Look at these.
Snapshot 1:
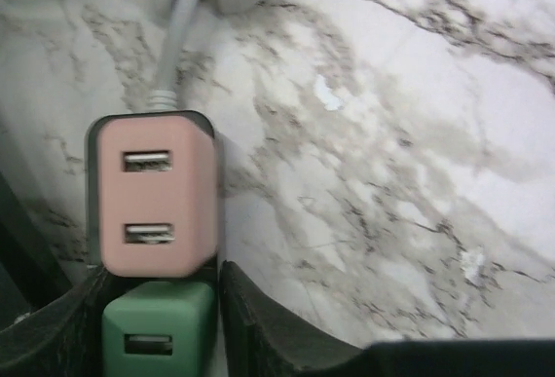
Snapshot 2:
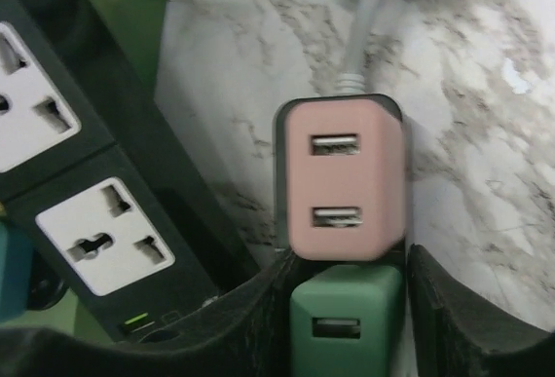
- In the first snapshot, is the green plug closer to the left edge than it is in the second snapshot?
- Yes.
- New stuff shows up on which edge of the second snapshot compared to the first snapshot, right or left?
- Left.
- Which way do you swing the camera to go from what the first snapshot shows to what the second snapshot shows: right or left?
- Left.
